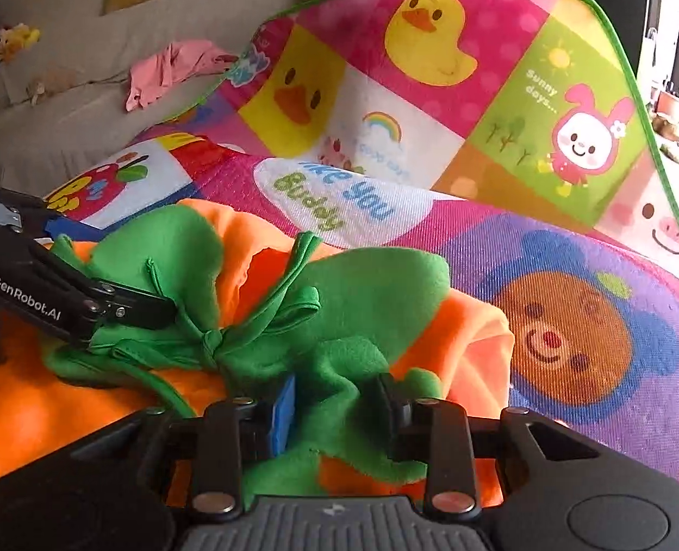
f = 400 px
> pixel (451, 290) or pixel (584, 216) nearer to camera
pixel (451, 290)
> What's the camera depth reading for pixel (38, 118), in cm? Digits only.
100.8
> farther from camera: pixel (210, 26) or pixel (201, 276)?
pixel (210, 26)
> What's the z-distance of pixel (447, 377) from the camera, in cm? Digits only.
13.3
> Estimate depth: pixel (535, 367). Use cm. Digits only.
17.8
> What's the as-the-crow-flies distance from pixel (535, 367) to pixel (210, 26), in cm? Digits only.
133.1
